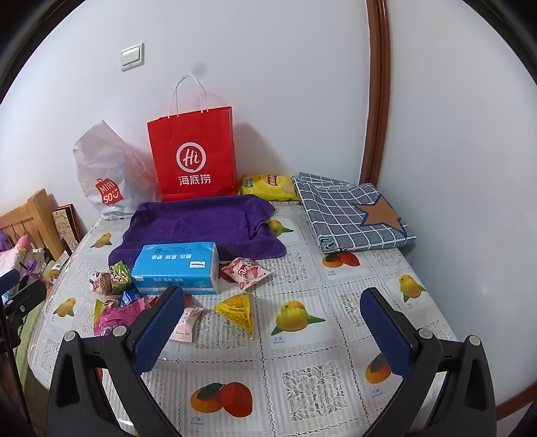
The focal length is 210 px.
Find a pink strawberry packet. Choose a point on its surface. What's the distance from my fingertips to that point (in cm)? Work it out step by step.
Where the fingertips would meet: at (274, 285), depth ≈ 12.9 cm
Pink strawberry packet: at (243, 270), depth ≈ 35.5 cm
Ahead = object depth − fingertip depth = 35.5 − 12.9 = 22.6 cm
Right of the fingertips ≈ -5.3 cm
Down from the fingertips ≈ 3.7 cm
Distance = √(ahead² + right² + down²) = √(22.6² + (-5.3)² + 3.7²) = 23.5 cm
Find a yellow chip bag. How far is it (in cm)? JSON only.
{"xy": [234, 308], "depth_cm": 26.7}
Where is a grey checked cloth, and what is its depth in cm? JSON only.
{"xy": [329, 201], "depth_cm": 57.0}
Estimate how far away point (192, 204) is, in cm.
54.3
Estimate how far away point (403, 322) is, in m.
0.070
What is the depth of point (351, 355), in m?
0.241
